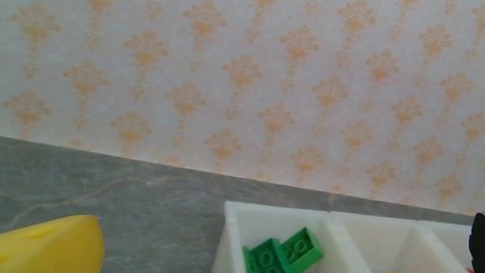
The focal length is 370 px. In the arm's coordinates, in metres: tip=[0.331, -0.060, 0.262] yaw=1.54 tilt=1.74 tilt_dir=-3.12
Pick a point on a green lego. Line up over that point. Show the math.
Green lego: pixel (301, 248)
Spot straight below the gripper: below the picture
Gap right in the picture: about 0.075 m
Gap up in the picture: about 0.254 m
Picture right, in the arm's axes = (cos(yaw), sin(yaw)) = (cos(1.54), sin(1.54)) = (0.031, 1.000)
Picture up, in the arm's axes = (-sin(yaw), cos(yaw)) = (-1.000, 0.031)
Move = gap right * picture right + gap up * picture up = 0.075 * (0.031, 1.000) + 0.254 * (-1.000, 0.031) = (-0.252, 0.083) m
Target = tip + move = (0.331, -0.060) + (-0.252, 0.083) = (0.079, 0.023) m
Length of the move = sqrt((-0.252)^2 + 0.083^2) = 0.265 m
Lined up to begin with (within 0.02 m)? 0.265 >= 0.02, so no
